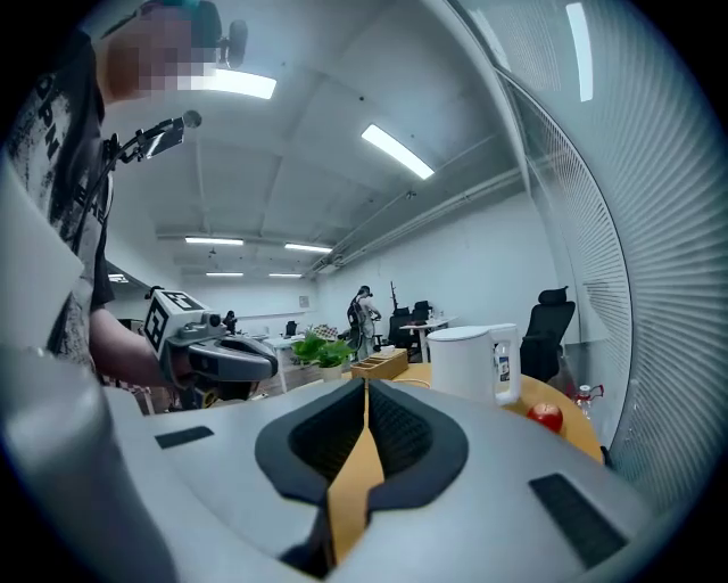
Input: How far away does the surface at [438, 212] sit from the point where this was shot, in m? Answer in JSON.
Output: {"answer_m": 2.929}
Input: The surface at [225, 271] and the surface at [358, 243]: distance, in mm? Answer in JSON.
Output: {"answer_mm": 4780}
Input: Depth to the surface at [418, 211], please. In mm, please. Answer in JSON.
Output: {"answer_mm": 3705}
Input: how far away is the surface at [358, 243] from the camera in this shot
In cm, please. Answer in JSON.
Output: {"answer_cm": 529.2}
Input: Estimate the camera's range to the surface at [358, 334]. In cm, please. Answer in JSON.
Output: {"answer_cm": 297.7}
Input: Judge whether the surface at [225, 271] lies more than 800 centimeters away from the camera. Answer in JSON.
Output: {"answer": false}
